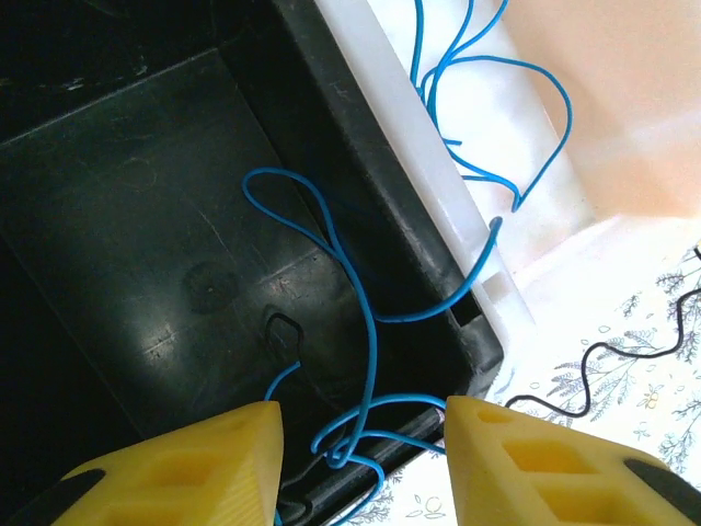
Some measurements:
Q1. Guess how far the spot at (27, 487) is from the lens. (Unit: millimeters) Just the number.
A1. 96

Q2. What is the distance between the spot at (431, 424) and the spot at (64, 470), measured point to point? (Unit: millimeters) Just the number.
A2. 105

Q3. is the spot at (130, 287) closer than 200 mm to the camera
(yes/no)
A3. yes

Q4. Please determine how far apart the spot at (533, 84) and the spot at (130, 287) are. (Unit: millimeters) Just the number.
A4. 193

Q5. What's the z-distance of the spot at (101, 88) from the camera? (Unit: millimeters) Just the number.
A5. 145

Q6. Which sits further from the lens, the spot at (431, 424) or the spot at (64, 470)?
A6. spot at (431, 424)

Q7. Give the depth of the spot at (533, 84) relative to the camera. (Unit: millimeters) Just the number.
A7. 196

